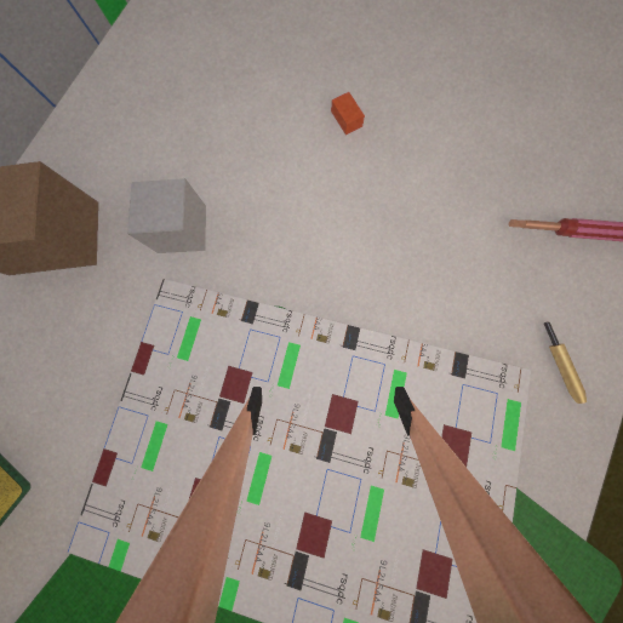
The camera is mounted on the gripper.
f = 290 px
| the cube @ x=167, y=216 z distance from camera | 20.4 centimetres. |
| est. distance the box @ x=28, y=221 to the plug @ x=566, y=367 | 39.1 centimetres. |
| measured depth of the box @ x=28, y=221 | 19.0 centimetres. |
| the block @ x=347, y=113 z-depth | 24.6 centimetres. |
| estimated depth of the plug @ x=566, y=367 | 21.3 centimetres. |
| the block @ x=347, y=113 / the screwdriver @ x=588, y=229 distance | 21.2 centimetres. |
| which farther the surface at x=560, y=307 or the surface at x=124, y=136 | The surface at x=124, y=136. |
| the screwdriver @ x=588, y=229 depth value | 22.3 centimetres. |
